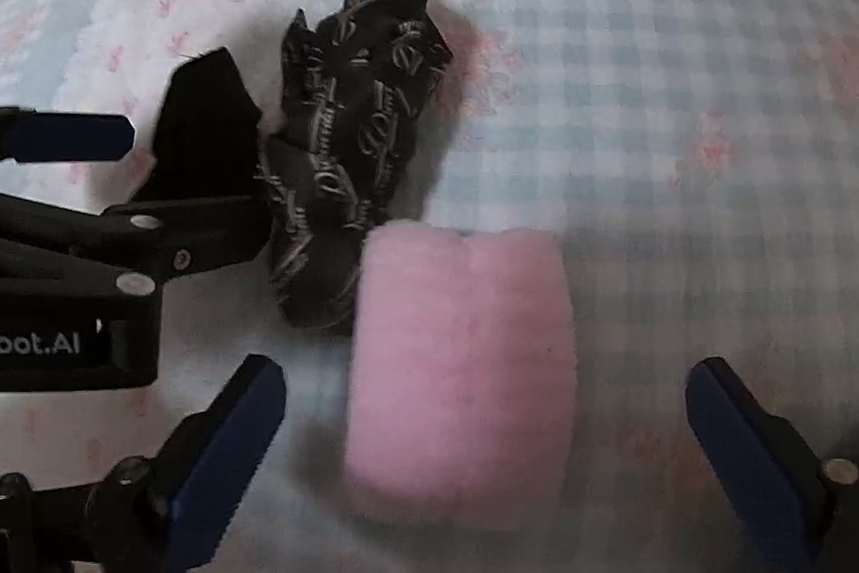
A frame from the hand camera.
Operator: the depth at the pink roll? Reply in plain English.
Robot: Judging by eye, the pink roll is 0.105 m from the camera.
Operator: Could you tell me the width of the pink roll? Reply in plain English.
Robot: From the image, the width of the pink roll is estimated at 0.049 m.
